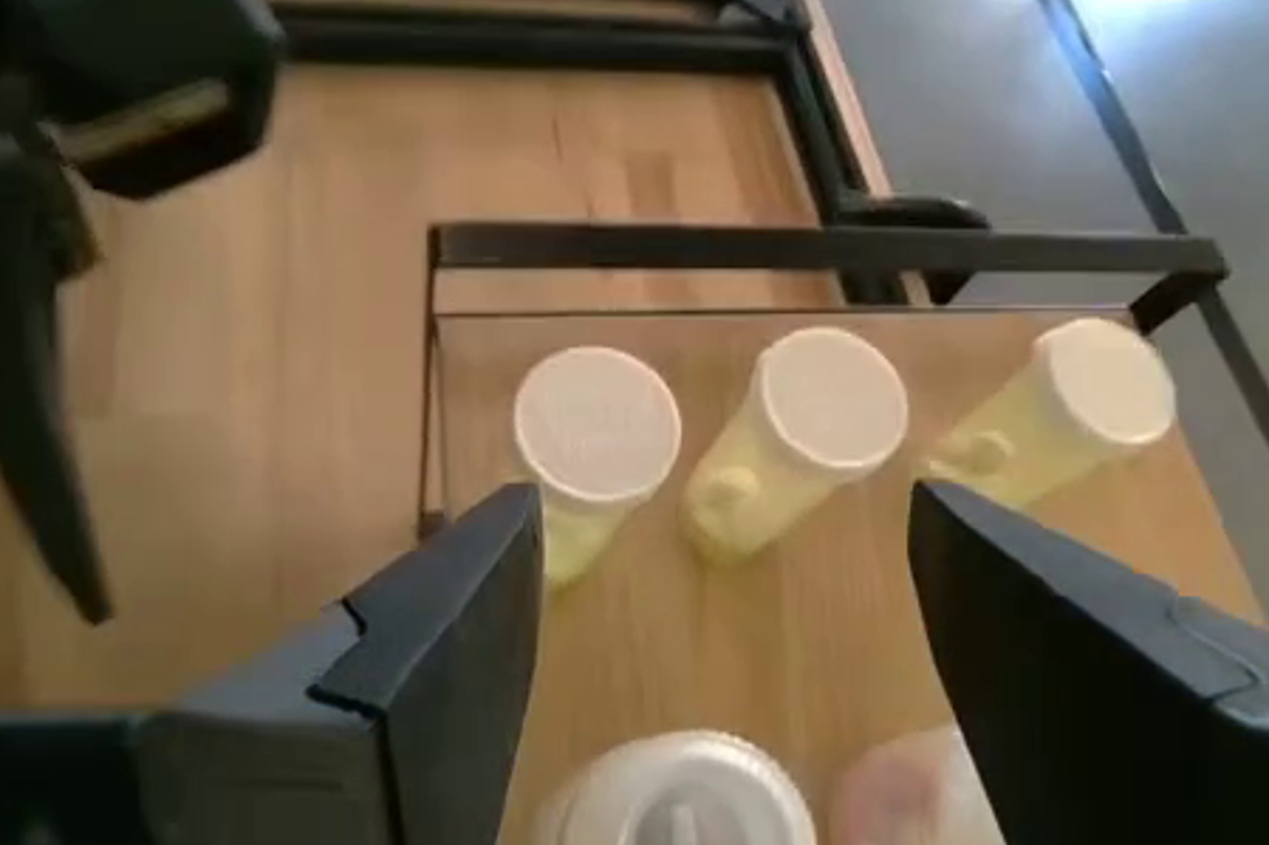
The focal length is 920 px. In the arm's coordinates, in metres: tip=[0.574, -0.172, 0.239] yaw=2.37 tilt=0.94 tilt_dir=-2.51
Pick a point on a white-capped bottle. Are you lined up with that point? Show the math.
White-capped bottle: pixel (679, 801)
Spot straight below the gripper: (603, 681)
Error right in the image ≈ 0.002 m
Error up in the image ≈ -0.028 m
Image right, in the arm's axes = (cos(yaw), sin(yaw)) = (cos(2.37), sin(2.37)) = (-0.717, 0.697)
Image up, in the arm's axes = (-sin(yaw), cos(yaw)) = (-0.697, -0.717)
Move = error right × image right + error up × image up = 0.002 × (-0.717, 0.697) + (-0.028) × (-0.697, -0.717) = (0.018, 0.021) m
Goal = tip + move = (0.574, -0.172) + (0.018, 0.021) = (0.592, -0.151) m
Length of the move = √(0.018² + 0.021²) = 0.028 m
Lined up (within 0.02 m)? 0.028 ≥ 0.02, so no
